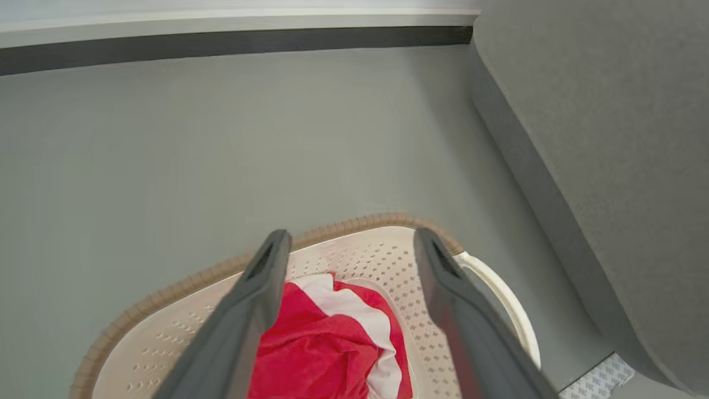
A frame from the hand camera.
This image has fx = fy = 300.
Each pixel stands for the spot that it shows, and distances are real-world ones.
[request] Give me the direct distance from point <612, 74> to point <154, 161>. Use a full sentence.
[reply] The estimated distance from point <154, 161> to point <612, 74> is 535mm.
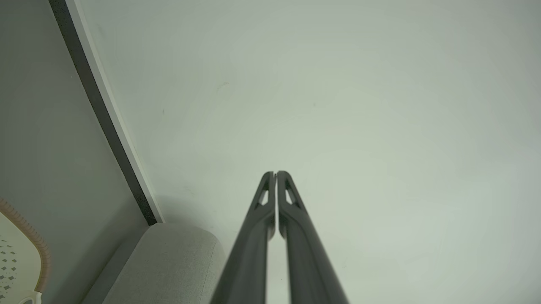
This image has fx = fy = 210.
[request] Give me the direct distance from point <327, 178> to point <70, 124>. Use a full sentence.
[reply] The estimated distance from point <70, 124> to point <327, 178> is 739mm.
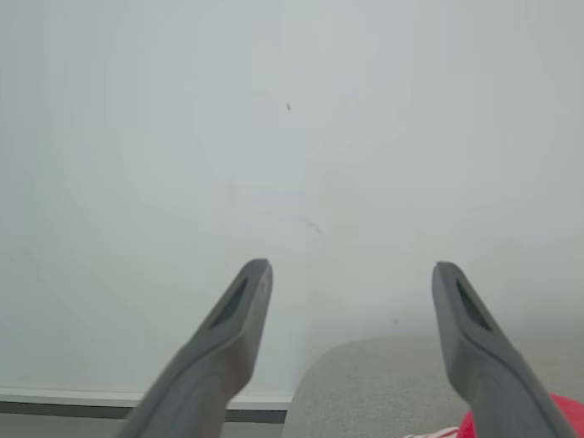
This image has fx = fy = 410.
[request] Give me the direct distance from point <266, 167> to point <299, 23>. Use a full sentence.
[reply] The estimated distance from point <299, 23> to point <266, 167> is 177mm.
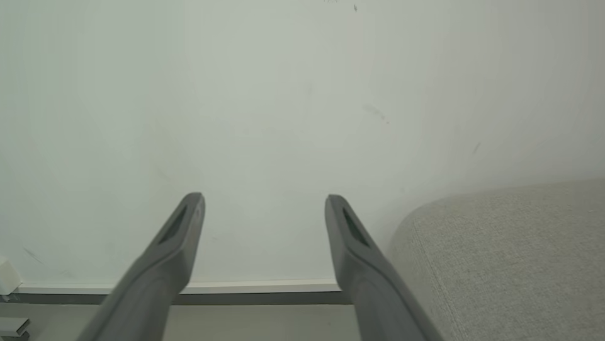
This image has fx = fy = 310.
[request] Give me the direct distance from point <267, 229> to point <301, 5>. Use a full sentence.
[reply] The estimated distance from point <301, 5> to point <267, 229> is 422mm.
